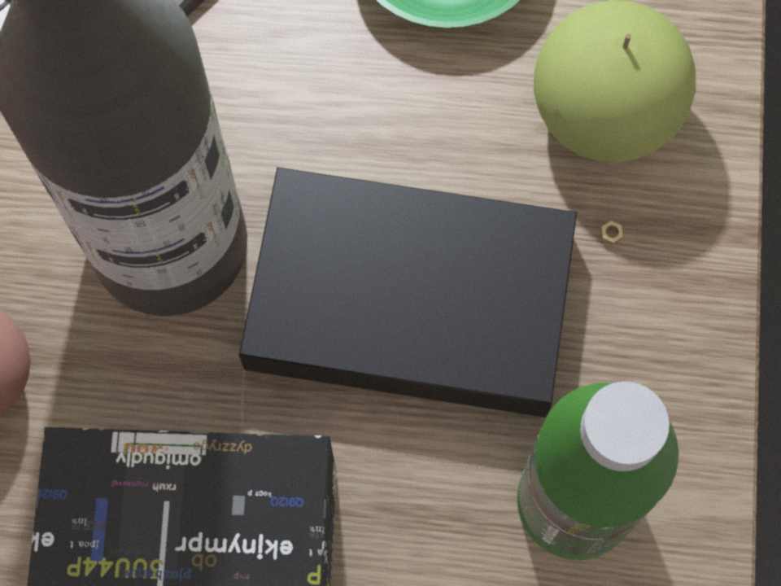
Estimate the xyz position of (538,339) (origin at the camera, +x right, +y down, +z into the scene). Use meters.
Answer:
(0.067, 0.021, 0.669)

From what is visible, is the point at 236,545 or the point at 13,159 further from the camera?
the point at 13,159

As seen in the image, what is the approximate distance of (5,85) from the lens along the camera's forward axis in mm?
519

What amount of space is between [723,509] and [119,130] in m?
0.330

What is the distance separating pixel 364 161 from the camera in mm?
726

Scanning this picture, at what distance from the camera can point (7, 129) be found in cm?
73.2

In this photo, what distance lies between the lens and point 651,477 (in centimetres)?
54.9

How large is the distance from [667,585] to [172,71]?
1.057 ft

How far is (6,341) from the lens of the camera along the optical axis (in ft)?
2.133

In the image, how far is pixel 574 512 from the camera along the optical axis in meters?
0.567

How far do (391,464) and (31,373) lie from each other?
175mm

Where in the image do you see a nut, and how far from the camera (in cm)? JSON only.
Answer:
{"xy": [614, 227], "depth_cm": 71.1}

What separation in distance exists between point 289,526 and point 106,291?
0.173 metres

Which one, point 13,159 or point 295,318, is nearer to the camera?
point 295,318

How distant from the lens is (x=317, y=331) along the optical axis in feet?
2.199

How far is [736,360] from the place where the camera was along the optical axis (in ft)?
2.275

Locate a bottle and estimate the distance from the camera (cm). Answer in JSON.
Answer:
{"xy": [597, 469], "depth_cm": 54.2}

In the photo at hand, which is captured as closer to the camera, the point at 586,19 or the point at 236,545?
the point at 236,545

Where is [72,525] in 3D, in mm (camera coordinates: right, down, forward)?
(-128, 94, 596)
